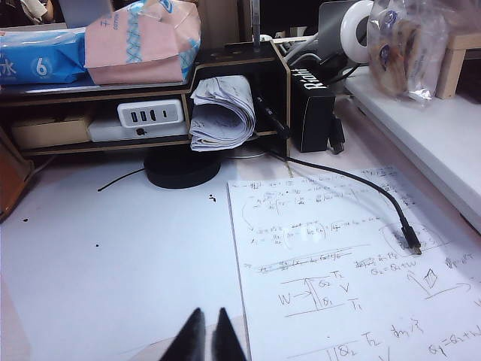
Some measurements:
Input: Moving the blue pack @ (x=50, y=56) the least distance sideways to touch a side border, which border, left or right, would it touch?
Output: left
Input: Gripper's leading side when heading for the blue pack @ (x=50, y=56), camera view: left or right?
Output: left
